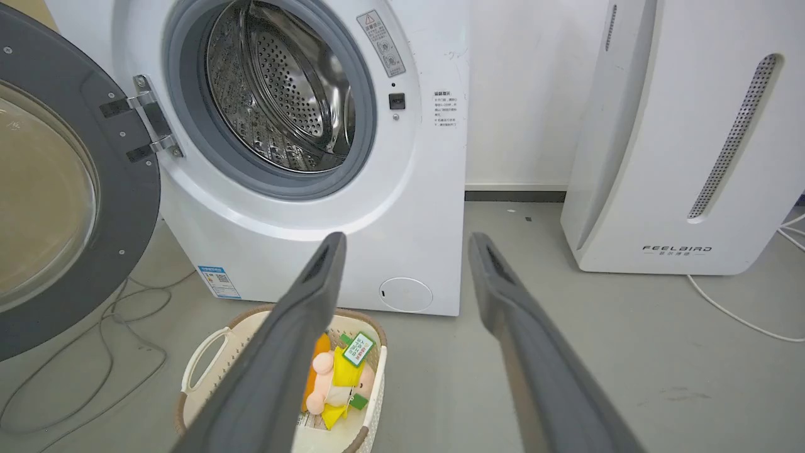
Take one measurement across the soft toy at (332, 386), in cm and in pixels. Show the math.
Real span ≈ 10.5 cm
Edge pixels: (308, 411), (354, 365)
Span in the image = sqrt((354 - 308)^2 + (411 - 365)^2) = 65 px
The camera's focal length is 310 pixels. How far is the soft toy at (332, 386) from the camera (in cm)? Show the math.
Distance = focal length * real span / span in the image = 310 * 10.5 / 65 = 50.1 cm
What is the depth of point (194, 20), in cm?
41.9
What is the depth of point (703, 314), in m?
0.643
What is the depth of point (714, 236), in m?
0.635
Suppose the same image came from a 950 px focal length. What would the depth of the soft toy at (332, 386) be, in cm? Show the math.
Distance = focal length * real span / span in the image = 950 * 10.5 / 65 = 153.5 cm
